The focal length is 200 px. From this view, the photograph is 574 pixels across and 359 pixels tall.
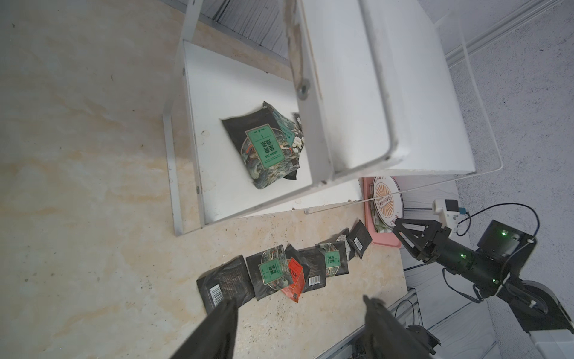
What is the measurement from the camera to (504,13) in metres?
0.553

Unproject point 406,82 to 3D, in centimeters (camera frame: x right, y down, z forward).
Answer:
(8.5, -7.7, 15.3)

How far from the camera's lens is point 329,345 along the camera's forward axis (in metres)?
0.468

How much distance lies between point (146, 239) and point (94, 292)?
0.250 ft

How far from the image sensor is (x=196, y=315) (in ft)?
1.043

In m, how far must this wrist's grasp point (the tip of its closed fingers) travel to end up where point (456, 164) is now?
0.196

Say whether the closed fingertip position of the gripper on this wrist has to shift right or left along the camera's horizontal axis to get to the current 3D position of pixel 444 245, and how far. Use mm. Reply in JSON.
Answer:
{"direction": "right", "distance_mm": 303}

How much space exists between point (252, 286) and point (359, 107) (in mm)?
371

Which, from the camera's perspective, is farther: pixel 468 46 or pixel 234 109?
pixel 468 46

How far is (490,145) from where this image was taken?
2.018 ft

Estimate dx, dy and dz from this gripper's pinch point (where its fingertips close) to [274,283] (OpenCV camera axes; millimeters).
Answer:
(-38, 121, 301)

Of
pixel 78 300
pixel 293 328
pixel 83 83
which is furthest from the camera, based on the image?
pixel 293 328

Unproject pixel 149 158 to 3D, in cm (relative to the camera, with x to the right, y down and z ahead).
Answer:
(-23.2, -4.8, 32.1)

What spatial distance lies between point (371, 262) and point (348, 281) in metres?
0.124

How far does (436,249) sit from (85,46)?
68.3 cm

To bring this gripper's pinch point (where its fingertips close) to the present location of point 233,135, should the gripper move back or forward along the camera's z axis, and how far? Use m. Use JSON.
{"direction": "forward", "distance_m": 0.141}

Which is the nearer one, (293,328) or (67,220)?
(67,220)

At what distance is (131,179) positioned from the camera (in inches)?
11.86

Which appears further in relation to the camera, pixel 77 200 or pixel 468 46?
pixel 468 46

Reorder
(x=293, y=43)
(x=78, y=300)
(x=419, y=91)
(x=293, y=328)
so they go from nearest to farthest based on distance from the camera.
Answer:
1. (x=293, y=43)
2. (x=419, y=91)
3. (x=78, y=300)
4. (x=293, y=328)

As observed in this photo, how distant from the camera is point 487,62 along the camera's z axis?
2.039 feet

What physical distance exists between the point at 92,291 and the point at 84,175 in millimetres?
142

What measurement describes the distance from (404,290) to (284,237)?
552 millimetres

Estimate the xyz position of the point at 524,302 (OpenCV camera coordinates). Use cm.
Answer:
(38.3, 17.3, 33.2)

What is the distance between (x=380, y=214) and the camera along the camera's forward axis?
67.5 centimetres

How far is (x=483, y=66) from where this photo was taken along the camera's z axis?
0.627m

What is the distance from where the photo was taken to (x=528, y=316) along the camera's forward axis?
33.4 cm
